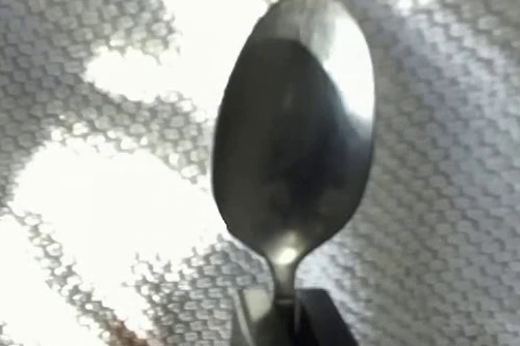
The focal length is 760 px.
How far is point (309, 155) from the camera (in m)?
0.156
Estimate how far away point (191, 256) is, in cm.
22.5
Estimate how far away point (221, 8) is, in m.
0.192
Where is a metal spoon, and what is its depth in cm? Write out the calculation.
Location: (292, 148)
Edge pixels: (214, 139), (371, 156)
Size in pixels = √((371 - 214)² + (156 - 139)²) = 158 px
Actual size ≈ 3.2 cm
Distance from the camera = focal length × actual size / size in pixels = 760 × 3.2 / 158 = 15.4 cm
